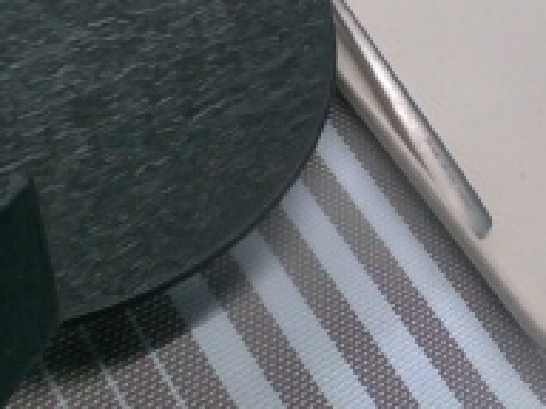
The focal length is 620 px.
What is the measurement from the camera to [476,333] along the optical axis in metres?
0.186

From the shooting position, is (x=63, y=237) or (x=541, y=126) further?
(x=541, y=126)

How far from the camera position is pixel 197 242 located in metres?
0.164

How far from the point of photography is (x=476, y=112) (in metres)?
0.230

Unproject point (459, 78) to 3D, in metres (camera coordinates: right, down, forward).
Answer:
(0.072, -0.049, 0.237)

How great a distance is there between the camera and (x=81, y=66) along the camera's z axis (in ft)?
0.655

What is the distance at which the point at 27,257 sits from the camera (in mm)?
80

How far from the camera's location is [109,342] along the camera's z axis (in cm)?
16.7

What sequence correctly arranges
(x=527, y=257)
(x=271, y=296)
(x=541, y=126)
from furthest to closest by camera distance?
(x=541, y=126) → (x=527, y=257) → (x=271, y=296)

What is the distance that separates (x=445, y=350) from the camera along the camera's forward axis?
181 millimetres

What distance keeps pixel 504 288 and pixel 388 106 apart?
0.076 m

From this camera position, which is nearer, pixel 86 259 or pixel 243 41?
pixel 86 259

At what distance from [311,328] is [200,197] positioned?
49mm

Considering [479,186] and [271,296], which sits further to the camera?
[479,186]

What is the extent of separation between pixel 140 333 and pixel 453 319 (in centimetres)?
9.4

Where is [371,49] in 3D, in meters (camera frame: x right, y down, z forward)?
(0.036, -0.056, 0.228)

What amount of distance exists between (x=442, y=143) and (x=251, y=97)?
0.231ft

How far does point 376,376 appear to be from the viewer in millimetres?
174

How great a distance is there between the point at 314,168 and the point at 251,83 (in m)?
0.034

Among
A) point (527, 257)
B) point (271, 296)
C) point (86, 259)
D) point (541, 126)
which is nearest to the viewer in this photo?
point (86, 259)

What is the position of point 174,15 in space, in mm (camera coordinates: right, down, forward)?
(-32, -62, 212)

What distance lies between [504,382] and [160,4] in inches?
6.49

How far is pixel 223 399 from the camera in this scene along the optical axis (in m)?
0.164
